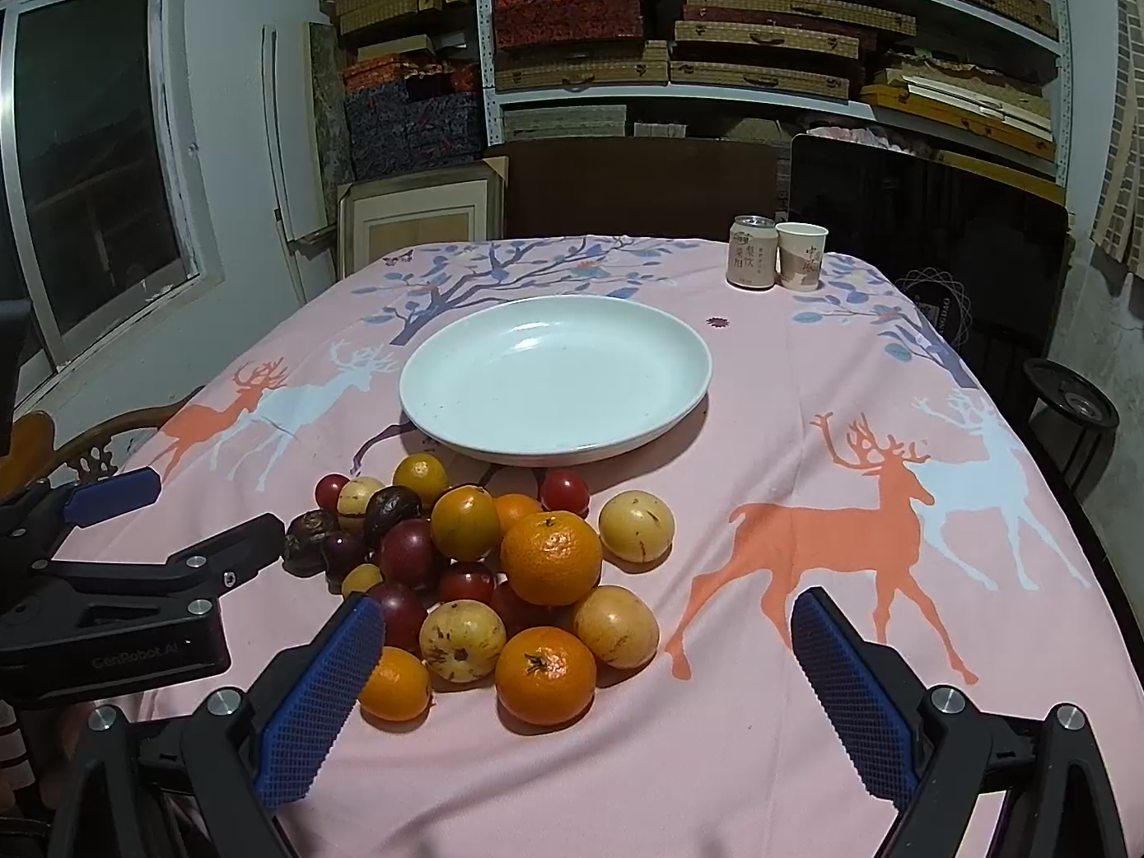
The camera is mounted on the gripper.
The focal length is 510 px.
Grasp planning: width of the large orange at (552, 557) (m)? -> 0.046 m
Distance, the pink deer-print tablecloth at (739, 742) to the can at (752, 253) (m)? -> 0.572 m
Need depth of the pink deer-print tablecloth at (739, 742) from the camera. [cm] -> 19.1 cm
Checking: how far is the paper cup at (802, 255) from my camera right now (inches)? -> 23.1 in
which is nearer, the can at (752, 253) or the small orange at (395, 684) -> the small orange
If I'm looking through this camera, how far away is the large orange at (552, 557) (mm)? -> 216 mm
